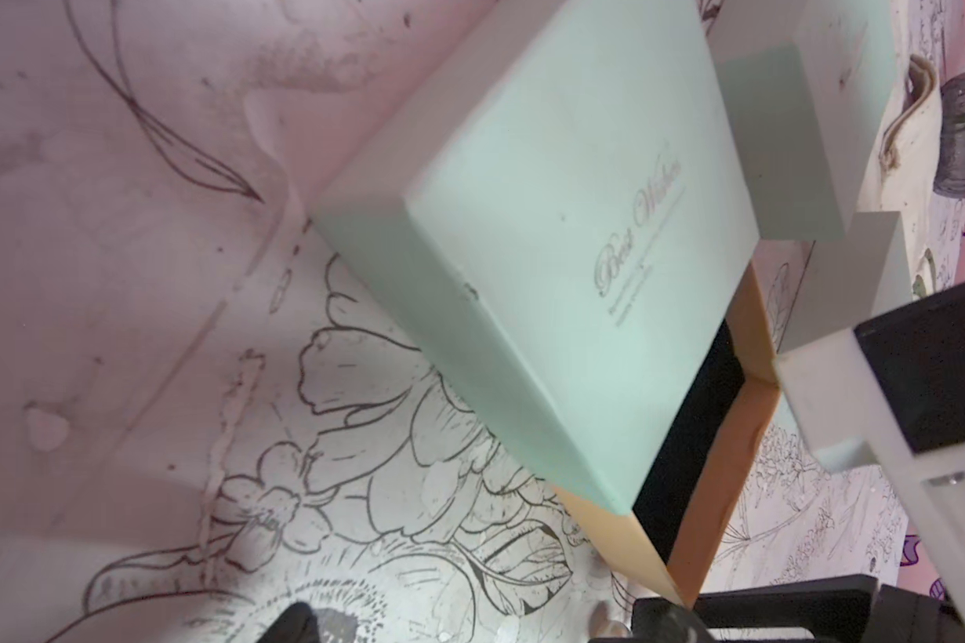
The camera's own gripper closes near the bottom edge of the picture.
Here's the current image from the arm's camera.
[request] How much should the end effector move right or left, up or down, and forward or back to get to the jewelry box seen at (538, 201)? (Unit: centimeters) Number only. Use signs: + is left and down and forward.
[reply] [-0.8, -6.5, 3.4]
